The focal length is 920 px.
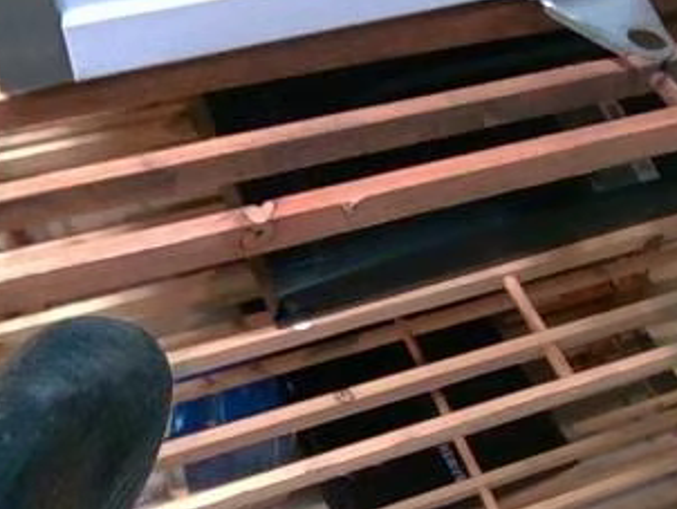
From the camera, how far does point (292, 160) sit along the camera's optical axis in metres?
0.282

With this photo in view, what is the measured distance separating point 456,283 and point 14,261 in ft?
0.844

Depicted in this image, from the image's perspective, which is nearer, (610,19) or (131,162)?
(131,162)

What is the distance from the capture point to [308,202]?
267 mm

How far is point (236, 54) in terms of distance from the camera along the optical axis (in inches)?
11.74

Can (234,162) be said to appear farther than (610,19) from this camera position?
No

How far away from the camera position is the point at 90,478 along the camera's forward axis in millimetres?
81

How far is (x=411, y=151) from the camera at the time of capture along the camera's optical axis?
0.307 metres

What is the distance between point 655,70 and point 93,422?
0.280 meters

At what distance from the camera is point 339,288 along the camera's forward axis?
441 mm

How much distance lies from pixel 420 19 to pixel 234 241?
0.111 metres

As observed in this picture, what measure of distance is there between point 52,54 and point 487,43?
0.510ft

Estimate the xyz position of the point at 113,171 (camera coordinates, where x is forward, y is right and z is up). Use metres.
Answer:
(0.267, -0.066, 0.024)

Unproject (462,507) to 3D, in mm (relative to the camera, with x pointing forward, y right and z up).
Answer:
(684, 95, -195)

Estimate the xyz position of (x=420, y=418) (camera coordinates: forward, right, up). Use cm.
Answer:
(65.9, 5.9, -12.1)

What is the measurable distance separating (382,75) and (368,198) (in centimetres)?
8.0

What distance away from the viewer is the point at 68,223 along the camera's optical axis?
27.0 centimetres

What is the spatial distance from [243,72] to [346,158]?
45 mm

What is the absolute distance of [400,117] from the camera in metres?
0.287

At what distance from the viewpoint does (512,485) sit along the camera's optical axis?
2.254 ft
